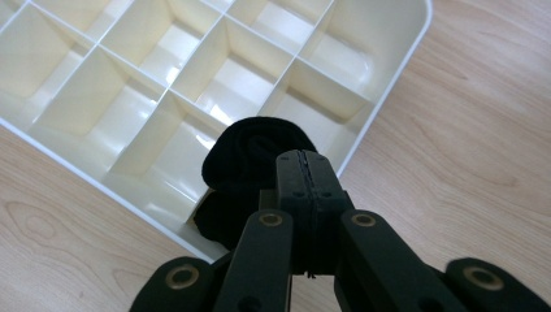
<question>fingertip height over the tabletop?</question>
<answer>Roughly 11 cm.</answer>
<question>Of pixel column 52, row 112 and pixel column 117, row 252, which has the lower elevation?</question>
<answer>Pixel column 117, row 252.</answer>
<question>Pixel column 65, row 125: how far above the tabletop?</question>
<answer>Roughly 2 cm.</answer>
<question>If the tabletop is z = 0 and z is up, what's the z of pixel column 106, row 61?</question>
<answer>Roughly 3 cm.</answer>
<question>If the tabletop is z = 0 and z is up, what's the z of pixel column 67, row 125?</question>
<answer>Roughly 2 cm.</answer>
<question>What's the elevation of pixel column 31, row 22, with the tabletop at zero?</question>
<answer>Roughly 4 cm.</answer>
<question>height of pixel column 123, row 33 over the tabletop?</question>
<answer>Roughly 4 cm.</answer>
